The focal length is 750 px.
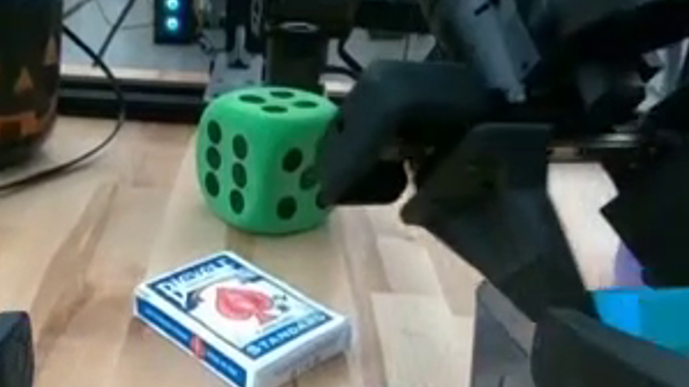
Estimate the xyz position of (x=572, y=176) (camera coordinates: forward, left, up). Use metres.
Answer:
(0.666, -0.187, 0.014)

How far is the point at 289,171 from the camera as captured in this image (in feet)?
1.585

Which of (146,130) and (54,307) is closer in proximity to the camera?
(54,307)

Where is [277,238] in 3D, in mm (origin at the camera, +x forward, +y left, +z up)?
(501, 47, -30)

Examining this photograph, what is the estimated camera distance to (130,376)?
0.346 metres

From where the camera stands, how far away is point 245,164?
481 millimetres

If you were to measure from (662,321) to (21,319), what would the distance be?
220 millimetres

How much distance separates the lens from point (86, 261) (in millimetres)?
439

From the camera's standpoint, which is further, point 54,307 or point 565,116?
point 54,307

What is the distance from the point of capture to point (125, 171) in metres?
0.573

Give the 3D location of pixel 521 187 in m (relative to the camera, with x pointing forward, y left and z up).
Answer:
(0.261, -0.057, 0.002)

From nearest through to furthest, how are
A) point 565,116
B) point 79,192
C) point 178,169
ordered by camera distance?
point 565,116 < point 79,192 < point 178,169

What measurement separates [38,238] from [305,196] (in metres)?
0.177

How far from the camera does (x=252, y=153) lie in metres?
0.476

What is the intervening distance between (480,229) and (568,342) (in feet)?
0.559

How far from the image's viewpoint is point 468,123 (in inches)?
10.22

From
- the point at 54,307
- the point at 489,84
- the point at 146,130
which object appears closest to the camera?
the point at 489,84

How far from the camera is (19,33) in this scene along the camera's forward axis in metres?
0.501

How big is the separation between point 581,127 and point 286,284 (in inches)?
8.30

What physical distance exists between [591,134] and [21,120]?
0.405 m

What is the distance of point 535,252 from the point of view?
0.838ft

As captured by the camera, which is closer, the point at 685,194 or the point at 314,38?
the point at 685,194

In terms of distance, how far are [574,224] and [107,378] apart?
0.369m
